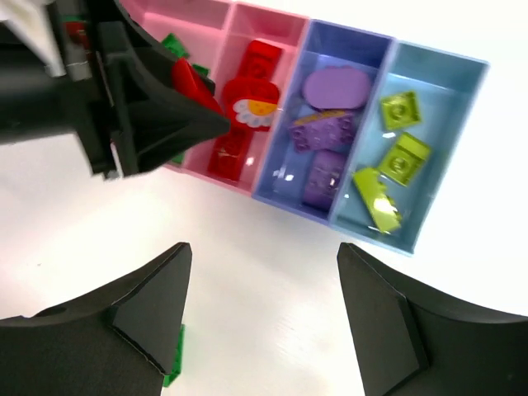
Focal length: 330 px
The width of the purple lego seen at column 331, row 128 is 0.04 meters.
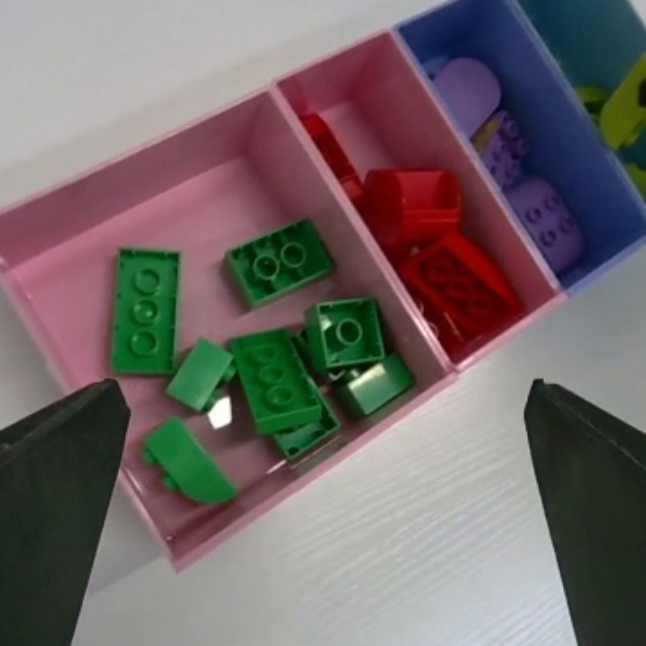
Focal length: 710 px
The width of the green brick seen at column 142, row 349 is 0.03 meters.
